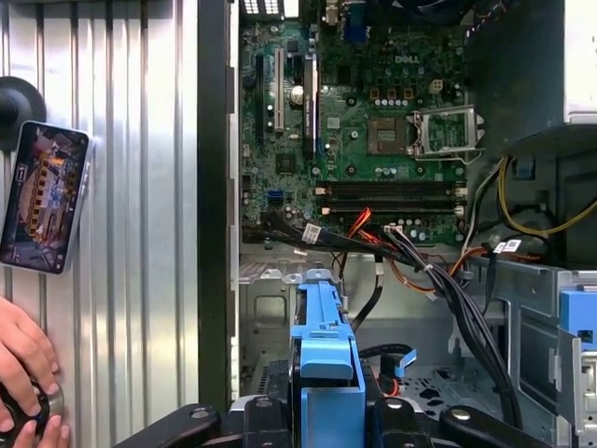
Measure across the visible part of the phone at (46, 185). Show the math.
Physical size ≈ 16.1 cm
Opposite edges: (32, 269), (57, 127)
Apparent size = √((57 - 32)² + (269 - 127)²) = 144 px
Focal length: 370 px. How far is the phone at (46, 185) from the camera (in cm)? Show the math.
Depth = focal length · physical size / apparent size = 370 · 16.1 / 144 = 41.4 cm
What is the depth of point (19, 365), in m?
0.377
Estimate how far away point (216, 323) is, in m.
0.247
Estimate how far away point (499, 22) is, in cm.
34.8
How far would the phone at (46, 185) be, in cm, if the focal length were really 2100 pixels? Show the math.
Depth = focal length · physical size / apparent size = 2100 · 16.1 / 144 = 234.8 cm
